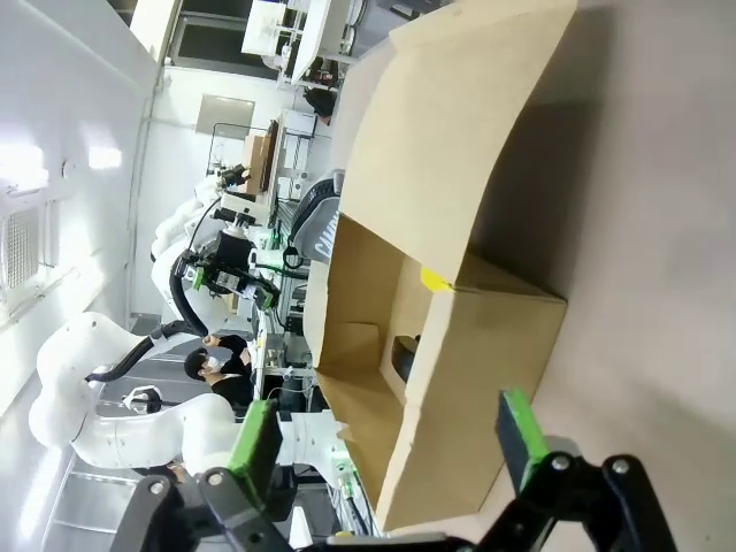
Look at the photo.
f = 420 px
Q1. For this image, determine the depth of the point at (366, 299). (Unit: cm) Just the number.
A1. 45.3

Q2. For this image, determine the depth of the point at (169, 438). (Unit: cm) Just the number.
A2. 75.1

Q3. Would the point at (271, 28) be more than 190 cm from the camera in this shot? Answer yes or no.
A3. yes

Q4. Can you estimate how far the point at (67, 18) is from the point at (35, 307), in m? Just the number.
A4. 2.139

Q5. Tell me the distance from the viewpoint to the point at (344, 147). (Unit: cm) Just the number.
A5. 75.2

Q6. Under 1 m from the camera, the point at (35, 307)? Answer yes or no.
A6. no

